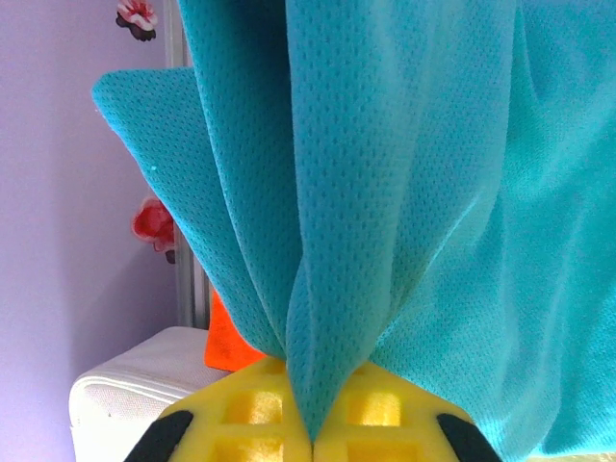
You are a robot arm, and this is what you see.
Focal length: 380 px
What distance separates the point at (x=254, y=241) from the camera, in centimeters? Approximately 7.3 centimetres
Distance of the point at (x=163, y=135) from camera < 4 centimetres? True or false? False
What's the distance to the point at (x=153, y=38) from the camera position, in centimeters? Approximately 32.6 centimetres
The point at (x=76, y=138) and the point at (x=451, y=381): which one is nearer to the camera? The point at (x=451, y=381)
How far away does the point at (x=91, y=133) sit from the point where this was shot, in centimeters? Approximately 28.5 centimetres
